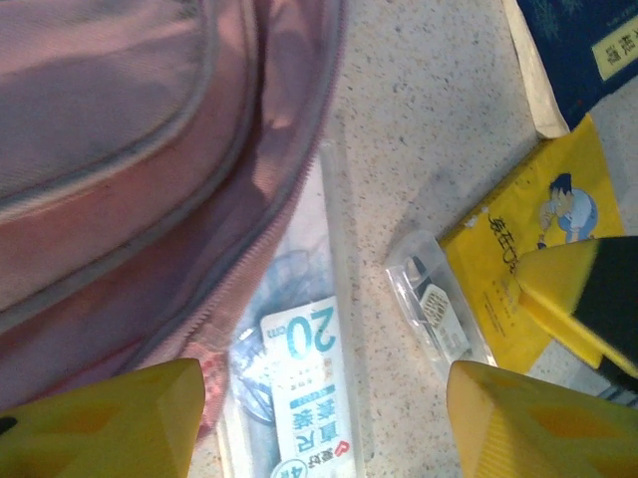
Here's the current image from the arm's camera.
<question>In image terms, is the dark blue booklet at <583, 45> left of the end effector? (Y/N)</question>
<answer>N</answer>
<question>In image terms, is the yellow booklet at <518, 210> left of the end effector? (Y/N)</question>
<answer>N</answer>
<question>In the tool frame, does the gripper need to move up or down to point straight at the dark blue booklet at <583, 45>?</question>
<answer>You'd move up.</answer>
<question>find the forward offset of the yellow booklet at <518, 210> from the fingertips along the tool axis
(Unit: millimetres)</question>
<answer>About 214 mm, forward only.</answer>
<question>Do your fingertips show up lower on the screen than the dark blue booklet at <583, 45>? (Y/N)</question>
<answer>Y.</answer>
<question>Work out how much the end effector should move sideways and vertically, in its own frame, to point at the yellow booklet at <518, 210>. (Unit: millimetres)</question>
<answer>The gripper should go 151 mm right and 45 mm down.</answer>
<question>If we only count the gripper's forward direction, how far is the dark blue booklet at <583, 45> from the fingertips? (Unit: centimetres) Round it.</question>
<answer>Roughly 30 cm.</answer>
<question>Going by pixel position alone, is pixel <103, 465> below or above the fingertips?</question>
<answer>Pixel <103, 465> appears below the fingertips in the image.</answer>
